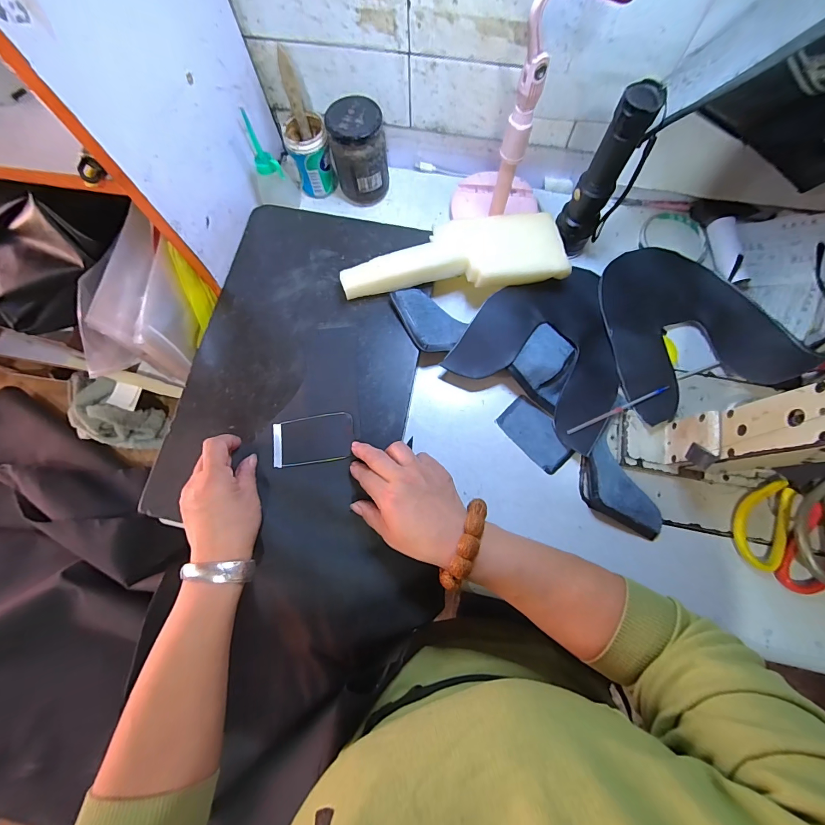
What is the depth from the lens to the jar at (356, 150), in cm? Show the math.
Opposite edges: (350, 95), (368, 205)
True size across the line of sight ≈ 14.0 cm
Size in pixels = √((368 − 350)² + (205 − 95)²) = 111 px
Focal length ≈ 360 px
Distance from the camera = focal length × true size / size in pixels = 360 × 14.0 / 111 = 45.4 cm
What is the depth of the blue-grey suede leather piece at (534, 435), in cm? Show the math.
Opposite edges: (508, 406), (565, 463)
True size across the line of sight ≈ 9.1 cm
Size in pixels = √((565 − 508)² + (463 − 406)²) = 81 px
Distance from the camera = focal length × true size / size in pixels = 360 × 9.1 / 81 = 40.4 cm
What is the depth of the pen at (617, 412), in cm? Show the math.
Opposite edges: (566, 433), (669, 388)
True size across the line of sight ≈ 12.5 cm
Size in pixels = √((669 − 566)² + (433 − 388)²) = 112 px
Distance from the camera = focal length × true size / size in pixels = 360 × 12.5 / 112 = 40.2 cm
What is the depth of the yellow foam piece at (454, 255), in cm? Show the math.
Opposite edges: (340, 272), (564, 249)
True size across the line of sight ≈ 26.7 cm
Size in pixels = √((564 − 340)² + (272 − 249)²) = 225 px
Distance from the camera = focal length × true size / size in pixels = 360 × 26.7 / 225 = 42.7 cm
